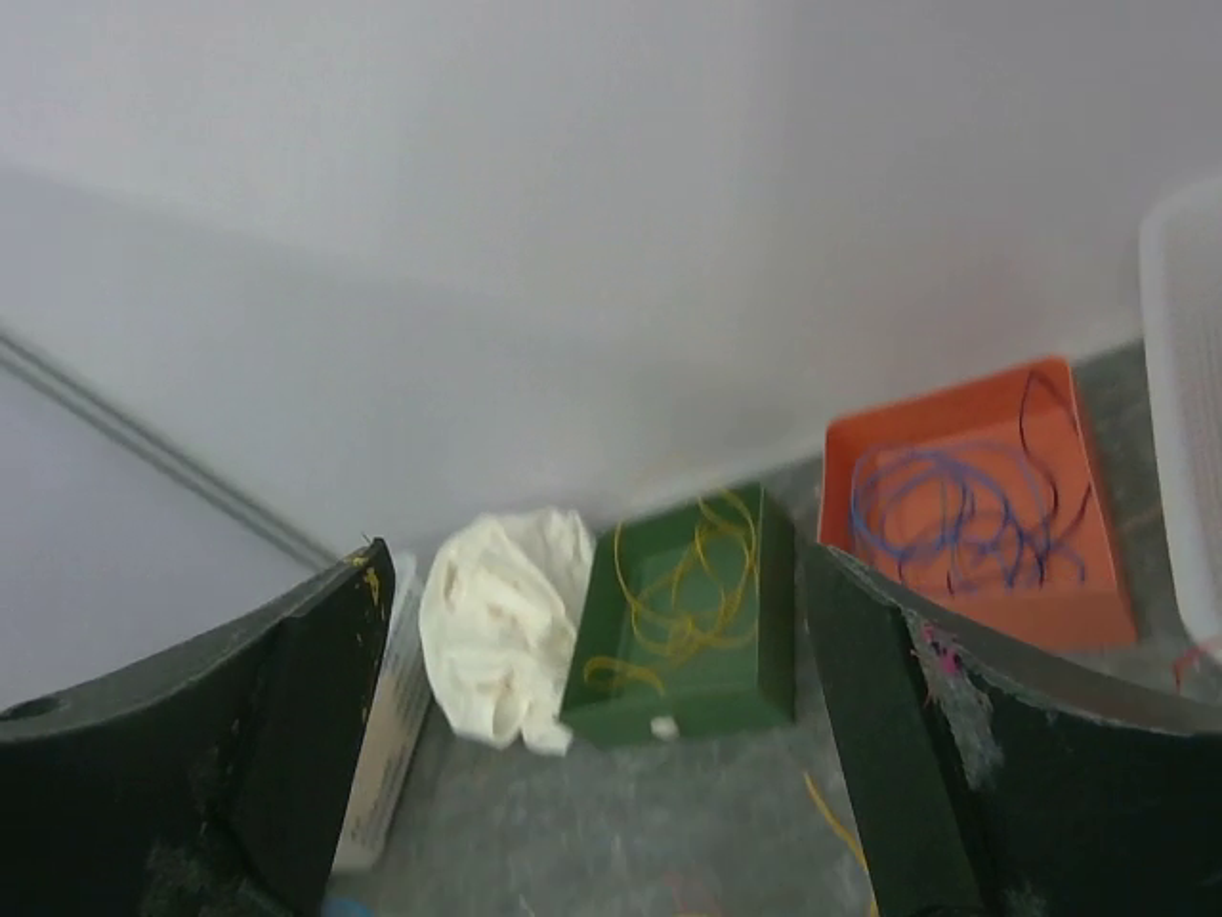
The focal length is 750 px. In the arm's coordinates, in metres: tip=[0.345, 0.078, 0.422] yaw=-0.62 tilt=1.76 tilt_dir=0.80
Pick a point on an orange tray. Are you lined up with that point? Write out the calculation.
Orange tray: at (1075, 610)
Spot straight below the gripper: below the picture
Gap right in the picture ≈ 0.085 m
Gap up in the picture ≈ 0.181 m
Picture right, in the arm's axes = (cos(yaw), sin(yaw)) = (cos(-0.62), sin(-0.62)) = (0.814, -0.581)
Picture up, in the arm's axes = (-sin(yaw), cos(yaw)) = (0.581, 0.814)
Move = gap right · picture right + gap up · picture up = 0.085 · (0.814, -0.581) + 0.181 · (0.581, 0.814) = (0.174, 0.098) m
Goal = tip + move = (0.345, 0.078) + (0.174, 0.098) = (0.519, 0.176) m
Distance to move = √(0.174² + 0.098²) = 0.200 m
Lined up (within 0.02 m)? 0.200 ≥ 0.02, so no
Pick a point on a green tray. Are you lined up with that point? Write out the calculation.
Green tray: at (732, 686)
Spot straight below the gripper: below the picture
Gap right in the picture ≈ -0.127 m
Gap up in the picture ≈ 0.217 m
Picture right, in the arm's axes = (cos(yaw), sin(yaw)) = (cos(-0.62), sin(-0.62)) = (0.814, -0.581)
Picture up, in the arm's axes = (-sin(yaw), cos(yaw)) = (0.581, 0.814)
Move = gap right · picture right + gap up · picture up = -0.127 · (0.814, -0.581) + 0.217 · (0.581, 0.814) = (0.023, 0.250) m
Goal = tip + move = (0.345, 0.078) + (0.023, 0.250) = (0.368, 0.328) m
Distance to move = √(0.023² + 0.250²) = 0.251 m
Lined up (within 0.02 m)? 0.251 ≥ 0.02, so no
